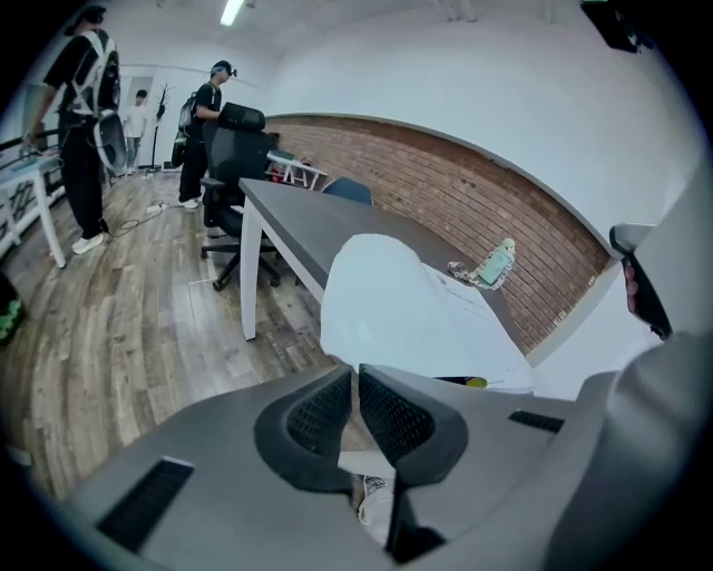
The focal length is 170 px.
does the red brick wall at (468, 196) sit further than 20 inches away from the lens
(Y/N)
Y

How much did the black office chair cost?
The photo doesn't show the chair's price, so I can't tell.

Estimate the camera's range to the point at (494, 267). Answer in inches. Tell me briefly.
27.2 inches, roughly.

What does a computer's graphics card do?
It processes and produces the images that are shown on the screen.

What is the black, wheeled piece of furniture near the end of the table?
An office chair

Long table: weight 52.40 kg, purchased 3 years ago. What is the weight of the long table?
52.40 kg

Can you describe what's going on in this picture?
A gripper is in the foreground of a fisheye view of a room, with a long grey table and a large white object just ahead of it. People in dark and light clothes stand in the background on the left, and at least one of them wears a backpack. The room has a plank floor and white walls, one with a brick lower section.

